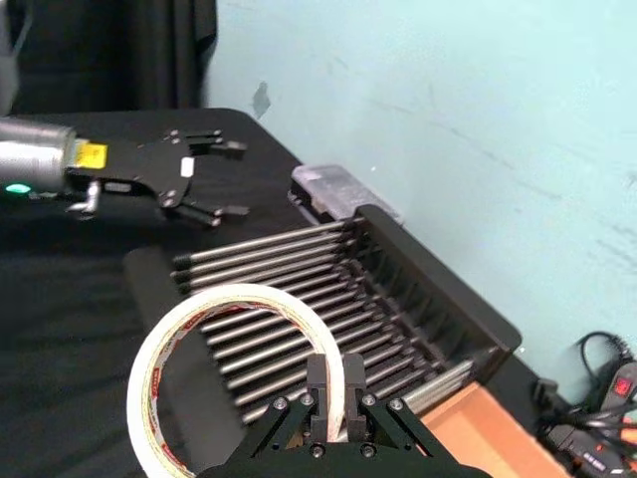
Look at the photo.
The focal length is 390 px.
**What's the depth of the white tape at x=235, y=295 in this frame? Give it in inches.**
7.5 in.

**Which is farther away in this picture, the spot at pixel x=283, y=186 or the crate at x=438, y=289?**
The spot at pixel x=283, y=186.

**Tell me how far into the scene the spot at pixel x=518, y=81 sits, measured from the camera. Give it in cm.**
37.6 cm.

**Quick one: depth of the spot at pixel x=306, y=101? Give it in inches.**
26.9 in.

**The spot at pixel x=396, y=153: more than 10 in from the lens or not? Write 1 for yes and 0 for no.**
1

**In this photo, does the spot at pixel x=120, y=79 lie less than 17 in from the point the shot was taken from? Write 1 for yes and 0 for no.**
0

